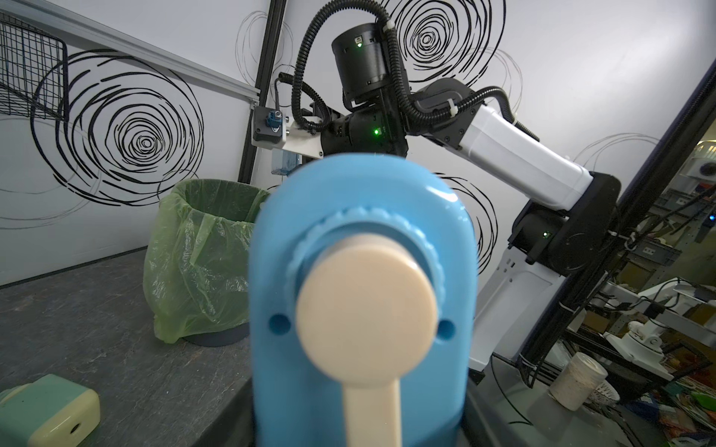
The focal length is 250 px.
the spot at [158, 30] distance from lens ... 51.1 centimetres
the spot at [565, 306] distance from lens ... 63.6 centimetres
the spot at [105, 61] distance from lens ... 45.9 centimetres
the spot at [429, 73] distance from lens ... 65.7 centimetres
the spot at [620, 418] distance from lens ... 66.8 centimetres
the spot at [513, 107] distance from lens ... 61.1 centimetres
